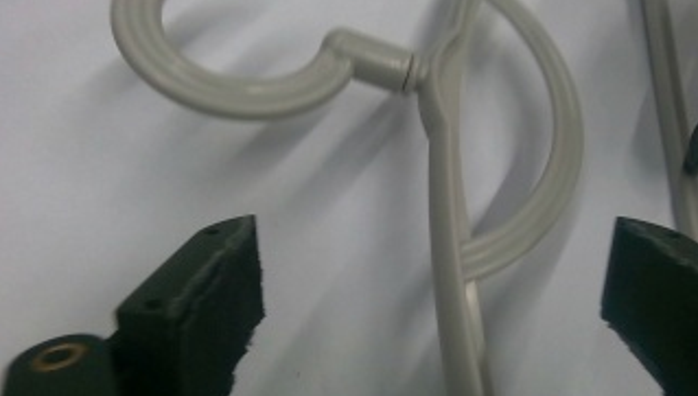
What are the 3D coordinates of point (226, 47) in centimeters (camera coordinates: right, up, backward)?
(-4.6, 5.7, -18.6)

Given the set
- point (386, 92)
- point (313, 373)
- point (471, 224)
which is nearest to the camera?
point (313, 373)

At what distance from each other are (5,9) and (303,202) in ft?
0.45

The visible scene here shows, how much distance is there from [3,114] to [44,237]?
51 millimetres

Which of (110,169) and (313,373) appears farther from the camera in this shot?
(110,169)

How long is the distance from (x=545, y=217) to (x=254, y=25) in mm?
132

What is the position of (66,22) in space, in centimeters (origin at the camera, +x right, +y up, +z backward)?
(-10.5, 6.5, -18.9)

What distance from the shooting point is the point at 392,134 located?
16.8cm

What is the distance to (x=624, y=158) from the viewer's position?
0.545ft

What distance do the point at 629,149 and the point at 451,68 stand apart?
7.3cm

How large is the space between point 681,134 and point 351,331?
0.470 ft

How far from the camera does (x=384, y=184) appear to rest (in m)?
0.16

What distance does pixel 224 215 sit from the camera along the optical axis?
0.492ft

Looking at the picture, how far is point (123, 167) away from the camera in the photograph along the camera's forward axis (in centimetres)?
15.7

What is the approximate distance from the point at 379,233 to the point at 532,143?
0.07 meters

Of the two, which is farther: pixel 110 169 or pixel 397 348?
pixel 110 169

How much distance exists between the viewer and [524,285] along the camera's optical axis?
142 mm

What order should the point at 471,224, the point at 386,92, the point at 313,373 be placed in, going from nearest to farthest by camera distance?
the point at 313,373 < the point at 471,224 < the point at 386,92

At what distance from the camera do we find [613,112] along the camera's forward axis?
0.580 ft

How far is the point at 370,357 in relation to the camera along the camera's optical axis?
0.13 m

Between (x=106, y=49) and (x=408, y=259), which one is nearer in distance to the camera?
(x=408, y=259)

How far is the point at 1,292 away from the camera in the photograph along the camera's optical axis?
136mm

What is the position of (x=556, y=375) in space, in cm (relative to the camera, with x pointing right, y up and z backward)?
(5.9, -5.1, -12.9)
